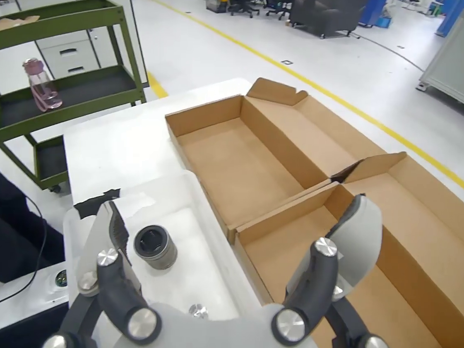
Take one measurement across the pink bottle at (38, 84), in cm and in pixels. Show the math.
Actual size: about 9.7 cm
Edge pixels: (30, 89), (50, 80)
Apparent size = sqrt((50 - 30)^2 + (89 - 80)^2) = 22 px
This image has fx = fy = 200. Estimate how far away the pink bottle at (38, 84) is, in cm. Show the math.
Distance from the camera = focal length * actual size / apparent size = 200 * 9.7 / 22 = 88.2 cm
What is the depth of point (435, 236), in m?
0.313
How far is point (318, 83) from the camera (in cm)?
186.0
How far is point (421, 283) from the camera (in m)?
0.261
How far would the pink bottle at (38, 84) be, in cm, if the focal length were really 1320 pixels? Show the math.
Distance from the camera = focal length * actual size / apparent size = 1320 * 9.7 / 22 = 582.0 cm
